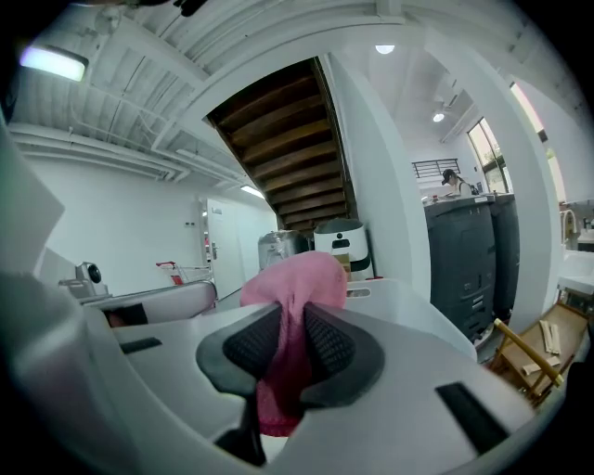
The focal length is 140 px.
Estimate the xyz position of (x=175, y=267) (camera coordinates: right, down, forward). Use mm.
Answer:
(-1543, 438, 1476)

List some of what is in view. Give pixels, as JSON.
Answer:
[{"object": "pink towel", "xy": [296, 274]}]

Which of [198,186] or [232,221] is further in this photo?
[232,221]

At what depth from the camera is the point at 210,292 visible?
0.341ft

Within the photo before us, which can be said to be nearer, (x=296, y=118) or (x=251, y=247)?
(x=296, y=118)

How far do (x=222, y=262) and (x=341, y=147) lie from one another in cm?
280.4

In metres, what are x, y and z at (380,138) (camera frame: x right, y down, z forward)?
(0.437, -0.489, 0.572)

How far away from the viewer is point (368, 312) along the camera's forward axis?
0.391 meters

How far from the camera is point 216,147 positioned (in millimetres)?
1594

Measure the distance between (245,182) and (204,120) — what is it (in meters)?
1.712

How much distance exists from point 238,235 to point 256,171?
188.6cm

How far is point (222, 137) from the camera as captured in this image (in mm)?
1371

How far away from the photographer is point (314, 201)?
2.259m

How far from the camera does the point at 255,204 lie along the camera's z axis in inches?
164.46

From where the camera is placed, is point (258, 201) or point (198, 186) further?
point (258, 201)

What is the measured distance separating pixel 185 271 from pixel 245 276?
5.005ft

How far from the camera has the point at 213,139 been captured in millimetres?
1425

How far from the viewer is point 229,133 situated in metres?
1.429
